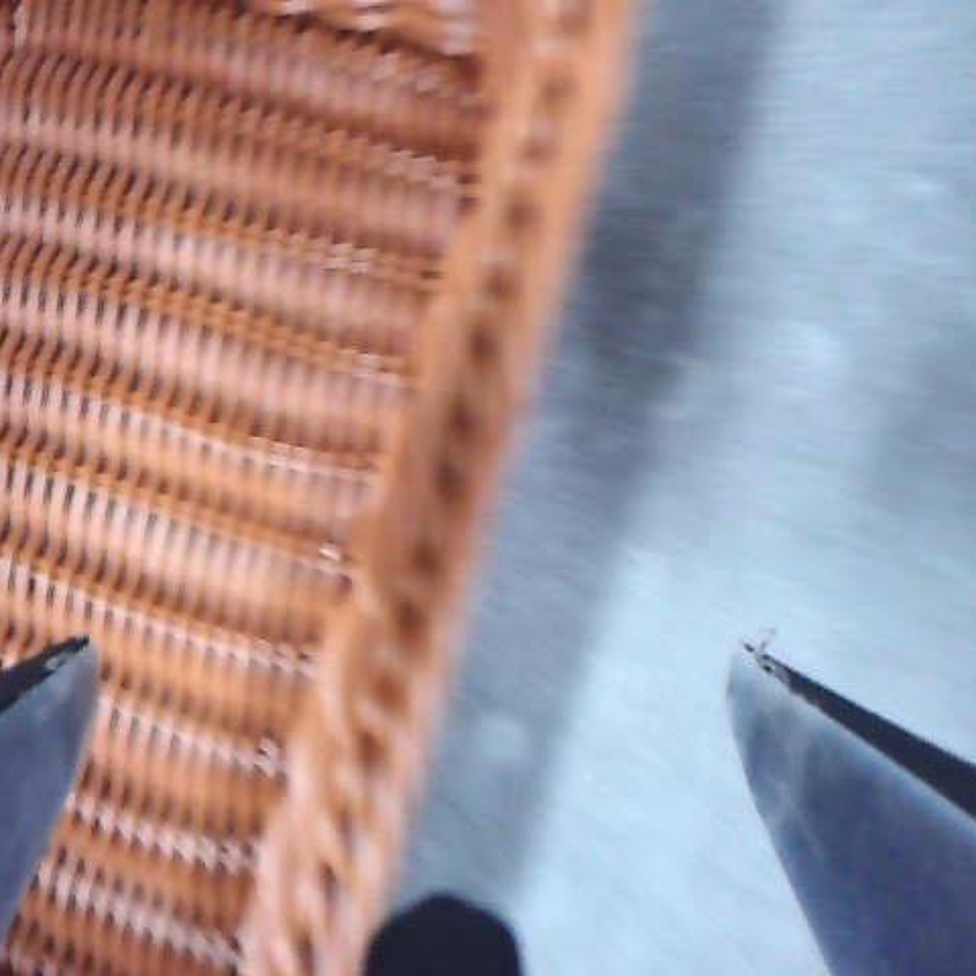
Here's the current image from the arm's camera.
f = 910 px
To reach the basket at (161, 293), the hand has to go left.
For the fingertips to be even with the basket at (161, 293), the arm must advance 96 millimeters.
To aim directly at the basket at (161, 293), the end effector must shift, in its own camera frame, up.
